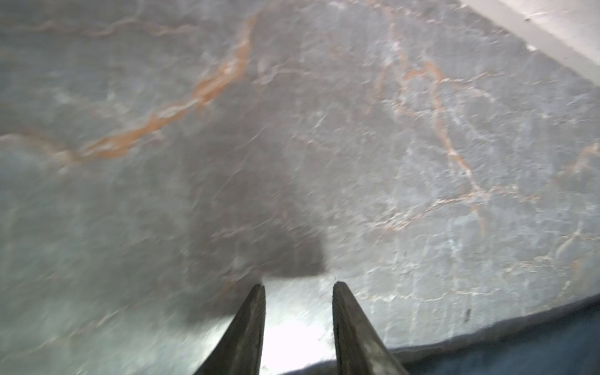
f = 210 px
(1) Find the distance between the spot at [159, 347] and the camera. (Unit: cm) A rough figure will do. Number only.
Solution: 9
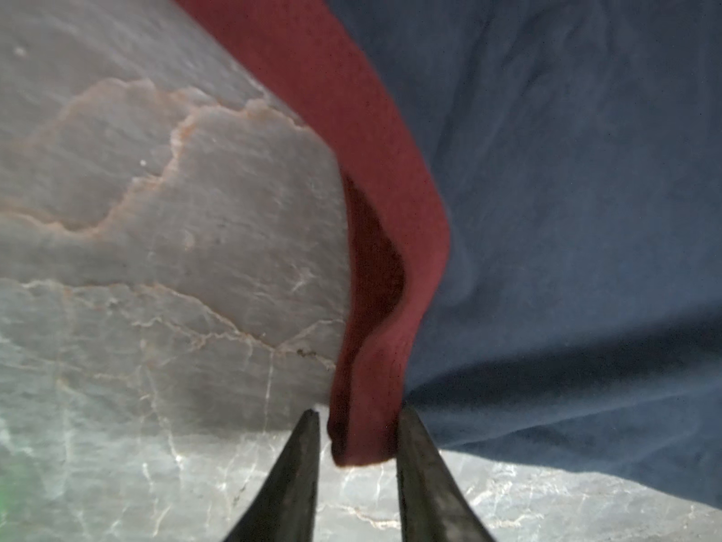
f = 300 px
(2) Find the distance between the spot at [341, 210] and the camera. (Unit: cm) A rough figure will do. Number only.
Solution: 8
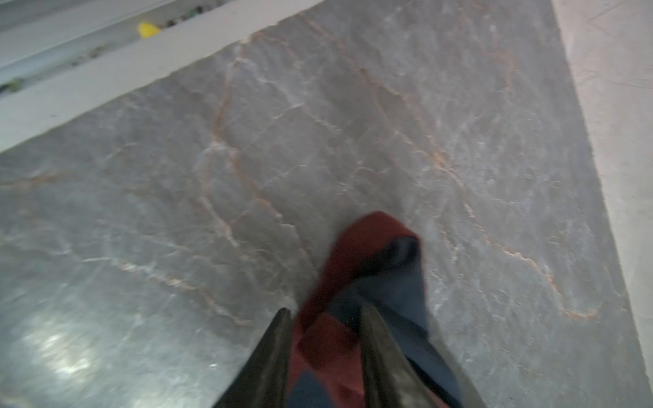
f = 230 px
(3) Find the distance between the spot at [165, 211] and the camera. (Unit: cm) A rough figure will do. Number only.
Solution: 9
